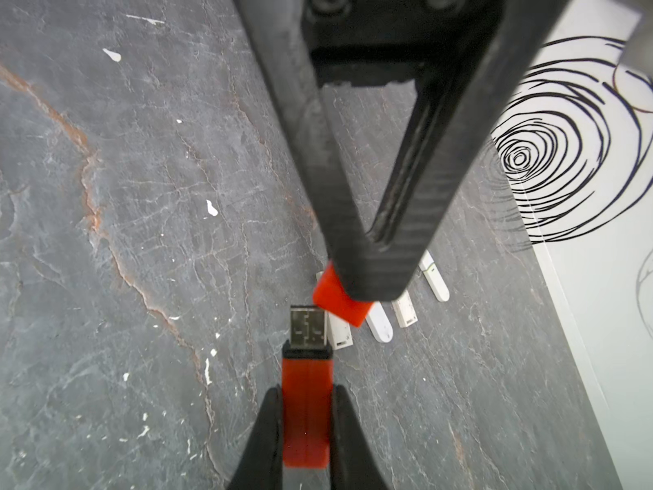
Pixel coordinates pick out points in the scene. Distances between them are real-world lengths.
(1) What's the straight distance from the point at column 597, row 188 over to the point at column 347, row 403?
Solution: around 57.6 centimeters
(2) I'd like the distance from the camera to the point at column 167, row 116.
Solution: around 18.5 centimeters
(3) nearer the camera? the point at column 347, row 403 or the point at column 125, row 241
Solution: the point at column 347, row 403
